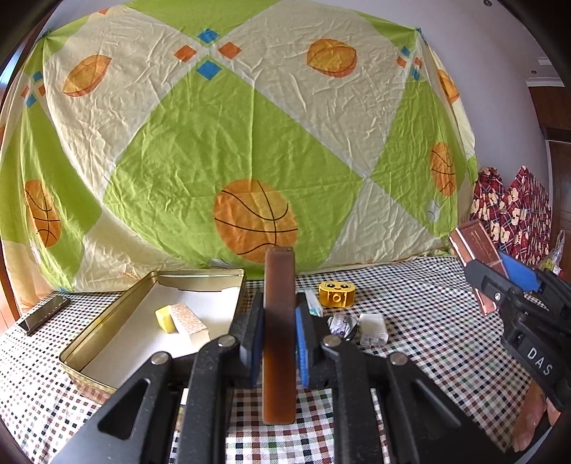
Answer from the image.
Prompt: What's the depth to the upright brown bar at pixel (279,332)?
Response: The camera is 10.1 cm from the upright brown bar at pixel (279,332).

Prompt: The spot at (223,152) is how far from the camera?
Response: That's 34.6 cm.

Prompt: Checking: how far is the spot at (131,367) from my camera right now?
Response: The camera is 18.6 cm from the spot at (131,367).

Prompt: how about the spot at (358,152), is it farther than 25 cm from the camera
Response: yes

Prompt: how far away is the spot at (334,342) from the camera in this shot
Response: 7.5 cm, roughly.

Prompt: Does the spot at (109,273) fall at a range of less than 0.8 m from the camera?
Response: yes

